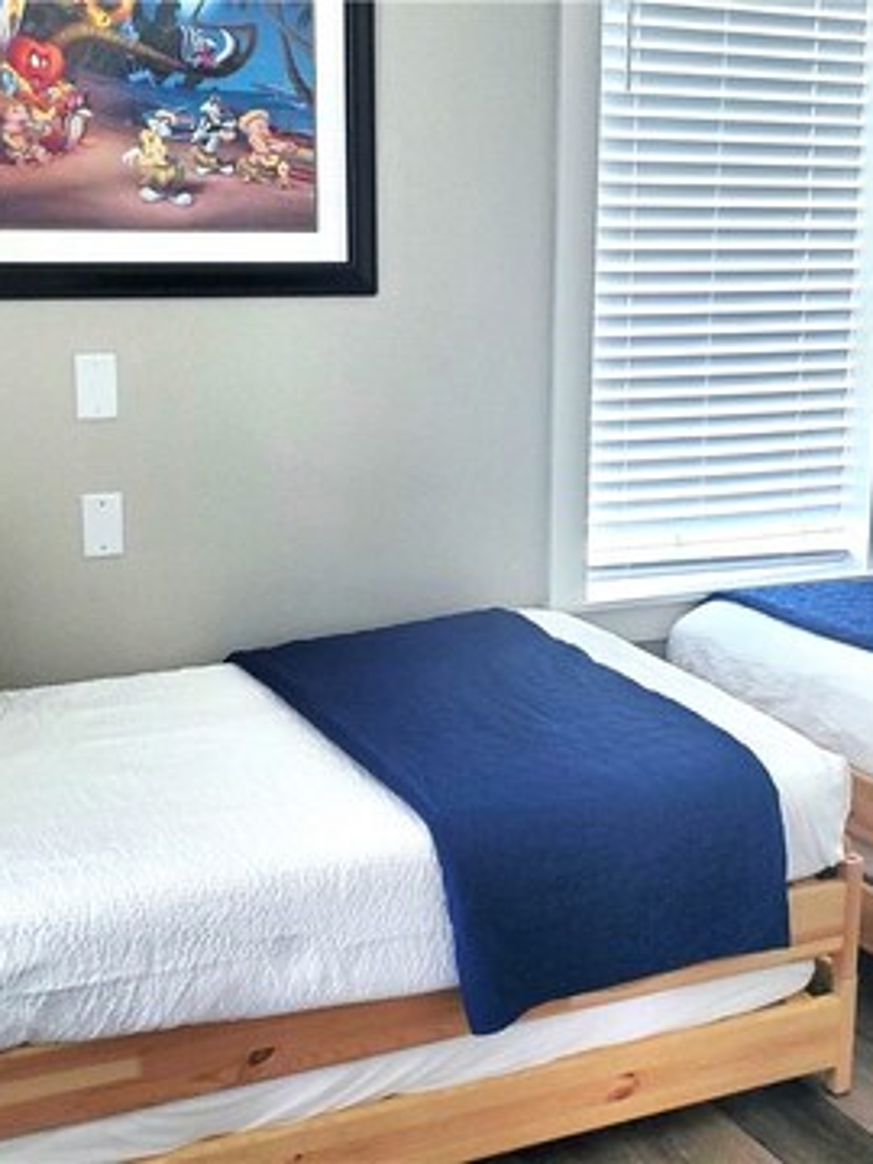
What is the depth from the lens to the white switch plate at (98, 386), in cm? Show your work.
Opposite edges: (94, 351), (97, 420)
Actual span across the view ≈ 12.1 cm
Span in the image = sqrt((97 - 94)^2 + (420 - 351)^2) = 69 px
Focal length ≈ 1610 px
Distance from the camera = focal length * actual span / span in the image = 1610 * 12.1 / 69 = 282.3 cm
